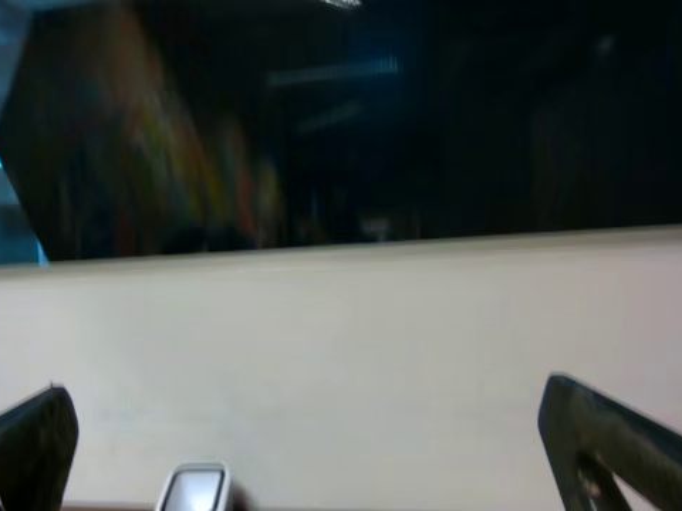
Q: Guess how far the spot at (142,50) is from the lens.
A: 64.2 cm
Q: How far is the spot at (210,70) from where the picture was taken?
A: 63.9 cm
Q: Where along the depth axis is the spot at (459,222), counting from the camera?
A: 63.6 cm
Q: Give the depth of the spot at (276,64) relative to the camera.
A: 63.4 cm
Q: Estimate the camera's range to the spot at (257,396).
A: 65.3 cm
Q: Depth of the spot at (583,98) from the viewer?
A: 61.8 cm
